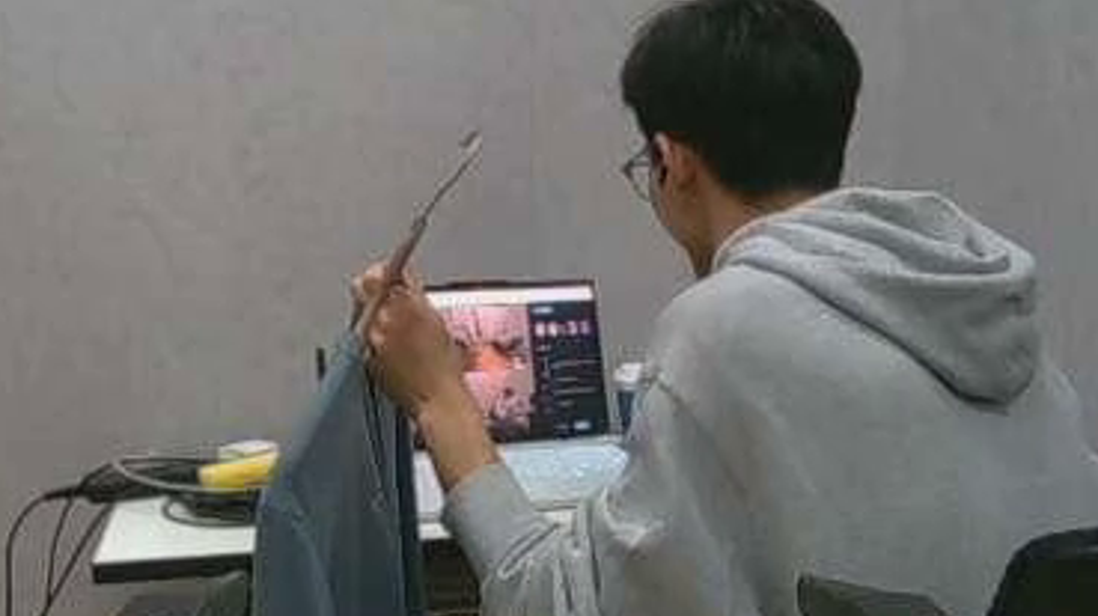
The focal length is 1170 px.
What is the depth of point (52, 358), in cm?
170.1
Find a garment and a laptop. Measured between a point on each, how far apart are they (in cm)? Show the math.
Garment: pixel (855, 412), depth: about 79.5 cm
Laptop: pixel (525, 334), depth: about 165.2 cm
Gap across the image: about 19.4 cm
Depth gap = 165.2 - 79.5 = 85.7 cm
Distance = sqrt(gap across the image^2 + depth gap^2) = sqrt(19.4^2 + 85.7^2) = 87.9 cm
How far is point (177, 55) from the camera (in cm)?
169.6
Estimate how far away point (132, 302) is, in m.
1.715
